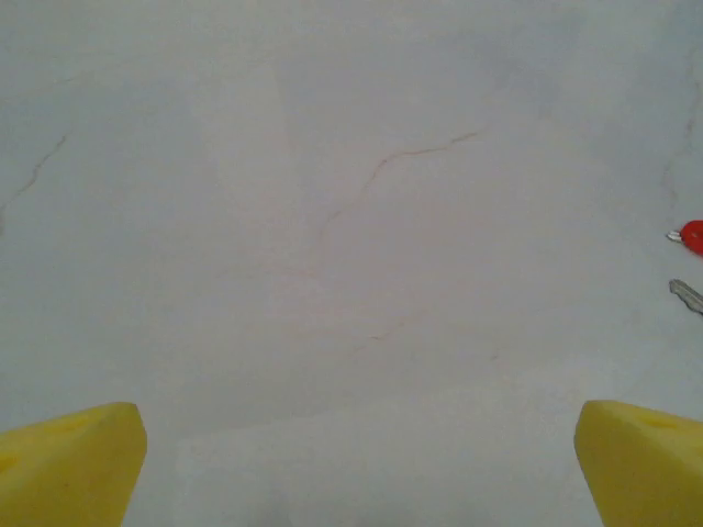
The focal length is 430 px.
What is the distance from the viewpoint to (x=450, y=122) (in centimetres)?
27.0

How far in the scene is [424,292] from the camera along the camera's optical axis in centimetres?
20.6

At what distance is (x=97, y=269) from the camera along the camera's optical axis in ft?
0.73

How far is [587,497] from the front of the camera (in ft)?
0.51

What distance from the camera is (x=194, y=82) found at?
0.31 meters

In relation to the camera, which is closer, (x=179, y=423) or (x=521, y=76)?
(x=179, y=423)

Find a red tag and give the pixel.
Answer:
[692,234]

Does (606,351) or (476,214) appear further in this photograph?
(476,214)

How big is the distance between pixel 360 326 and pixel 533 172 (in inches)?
5.34

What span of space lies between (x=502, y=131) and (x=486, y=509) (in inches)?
8.15

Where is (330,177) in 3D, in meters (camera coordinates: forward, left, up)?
(0.249, 0.013, 0.049)

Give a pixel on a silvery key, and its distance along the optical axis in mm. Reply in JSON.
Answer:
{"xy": [687, 294], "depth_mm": 198}

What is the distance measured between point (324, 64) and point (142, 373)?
239 millimetres

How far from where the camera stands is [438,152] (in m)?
0.26

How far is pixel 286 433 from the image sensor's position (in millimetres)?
174

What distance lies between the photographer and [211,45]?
33.1cm

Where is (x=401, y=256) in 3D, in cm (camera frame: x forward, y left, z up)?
(21.8, -2.5, 0.3)

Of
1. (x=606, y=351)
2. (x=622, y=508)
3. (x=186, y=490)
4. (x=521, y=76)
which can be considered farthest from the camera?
(x=521, y=76)

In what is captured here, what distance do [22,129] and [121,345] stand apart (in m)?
0.19
